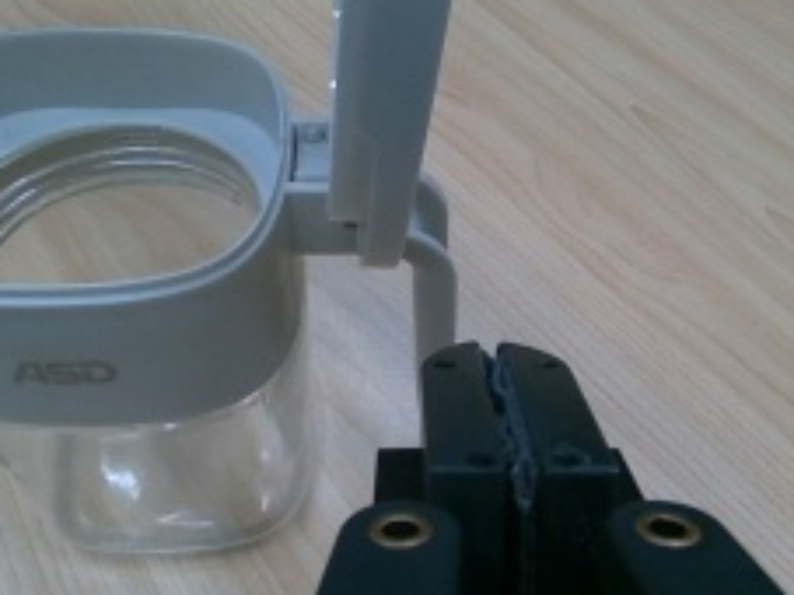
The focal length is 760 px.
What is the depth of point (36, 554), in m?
0.20
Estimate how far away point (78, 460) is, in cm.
18.3
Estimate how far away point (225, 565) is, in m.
0.20
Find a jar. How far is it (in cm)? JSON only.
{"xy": [96, 344], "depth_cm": 12.5}
